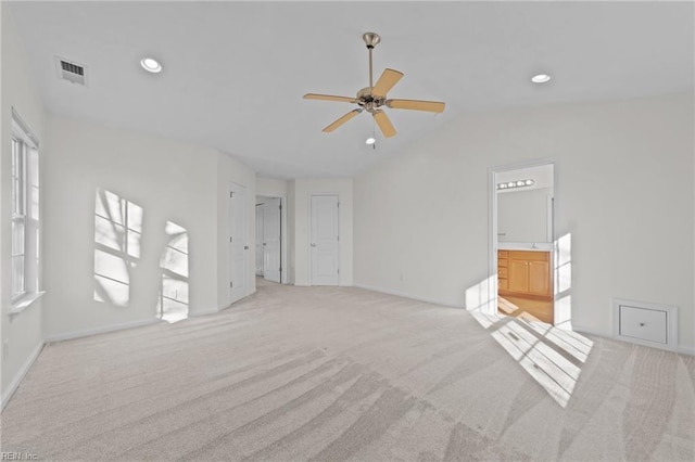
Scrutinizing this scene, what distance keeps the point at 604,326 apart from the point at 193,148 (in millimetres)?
5589

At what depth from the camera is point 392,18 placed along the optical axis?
8.51 feet

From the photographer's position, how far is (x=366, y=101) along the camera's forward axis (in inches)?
107

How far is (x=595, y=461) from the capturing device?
164 cm

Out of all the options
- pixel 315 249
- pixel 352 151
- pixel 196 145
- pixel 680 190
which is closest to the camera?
pixel 680 190

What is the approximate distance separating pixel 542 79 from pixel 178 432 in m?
4.34

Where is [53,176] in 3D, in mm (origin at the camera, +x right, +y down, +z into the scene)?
(-3172, -592, 3492)

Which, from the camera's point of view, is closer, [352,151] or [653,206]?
[653,206]

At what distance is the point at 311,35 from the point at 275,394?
2937mm

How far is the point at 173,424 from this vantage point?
198 centimetres

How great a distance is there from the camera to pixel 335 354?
3.07 meters

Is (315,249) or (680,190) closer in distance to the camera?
(680,190)

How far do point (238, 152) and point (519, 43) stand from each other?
3946mm

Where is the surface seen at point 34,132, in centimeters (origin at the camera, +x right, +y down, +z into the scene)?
(-289, -91, 298)

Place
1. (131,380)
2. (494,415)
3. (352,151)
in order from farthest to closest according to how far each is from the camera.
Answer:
(352,151) > (131,380) > (494,415)

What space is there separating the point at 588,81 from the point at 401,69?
1.87 metres

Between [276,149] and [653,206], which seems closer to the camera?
[653,206]

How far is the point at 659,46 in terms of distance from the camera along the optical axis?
2625mm

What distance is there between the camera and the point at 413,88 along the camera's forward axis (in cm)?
375

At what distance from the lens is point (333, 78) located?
3.46m

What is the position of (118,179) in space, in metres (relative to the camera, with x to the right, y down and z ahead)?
(-2.77, -0.63, 3.93)

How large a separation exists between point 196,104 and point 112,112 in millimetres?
893

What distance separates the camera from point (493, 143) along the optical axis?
451 cm
